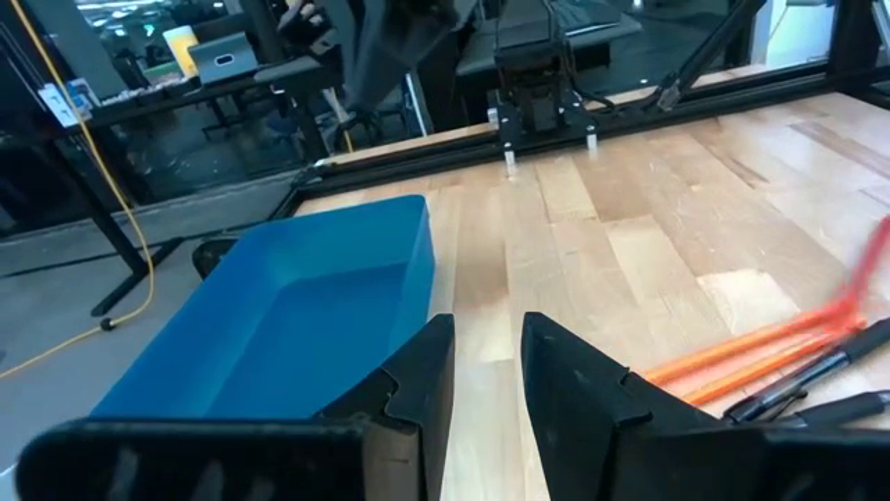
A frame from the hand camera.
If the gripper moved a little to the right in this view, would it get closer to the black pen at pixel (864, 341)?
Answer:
yes
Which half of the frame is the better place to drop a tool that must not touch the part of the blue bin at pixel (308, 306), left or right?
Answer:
right
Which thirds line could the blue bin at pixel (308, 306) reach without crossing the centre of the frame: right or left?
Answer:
left
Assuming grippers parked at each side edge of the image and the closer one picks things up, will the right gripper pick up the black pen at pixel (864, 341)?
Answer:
yes
